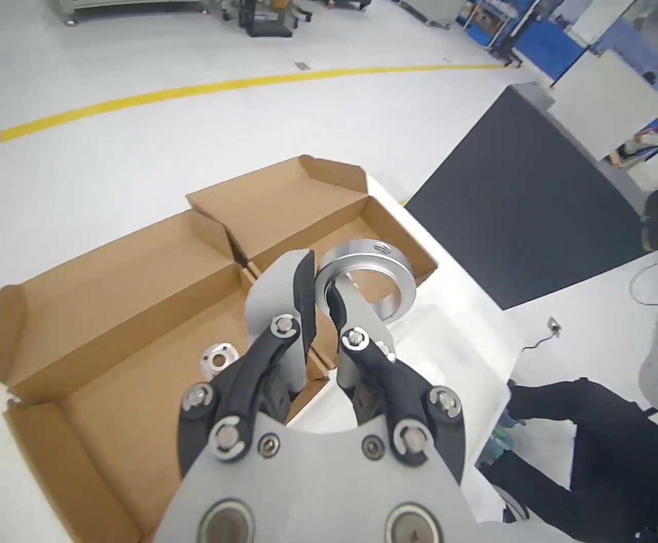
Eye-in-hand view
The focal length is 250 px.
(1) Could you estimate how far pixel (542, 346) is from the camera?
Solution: 1.583 m
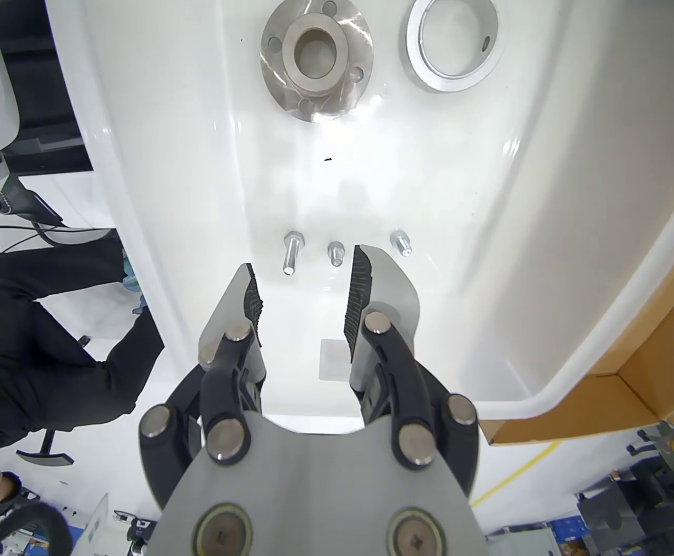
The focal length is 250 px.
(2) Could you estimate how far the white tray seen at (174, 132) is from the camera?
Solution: 0.150 m
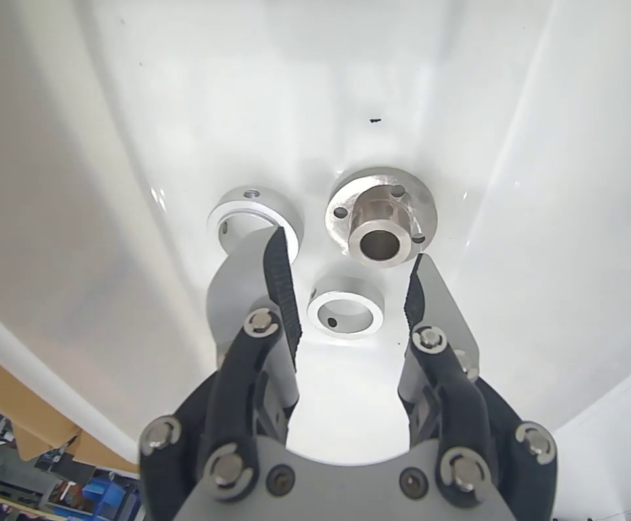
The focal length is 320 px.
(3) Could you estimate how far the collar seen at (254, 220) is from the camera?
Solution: 0.174 m
